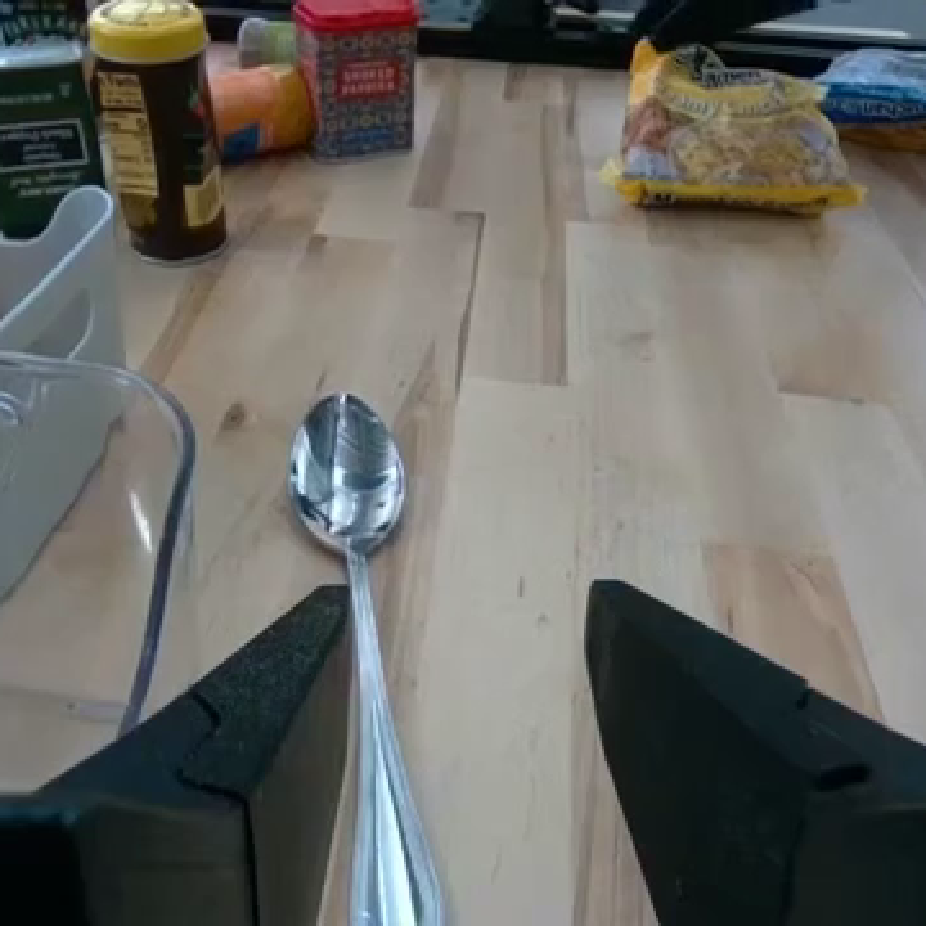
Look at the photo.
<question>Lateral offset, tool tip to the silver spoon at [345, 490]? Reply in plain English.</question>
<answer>27 mm to the left, roughly.</answer>
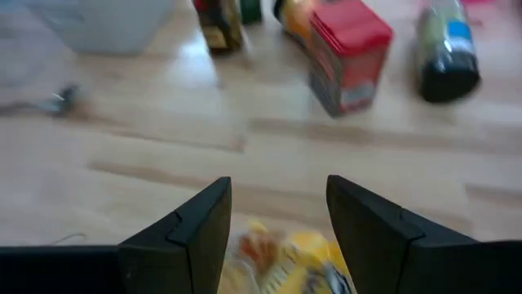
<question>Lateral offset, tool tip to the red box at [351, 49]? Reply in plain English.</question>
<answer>56 mm to the right, roughly.</answer>
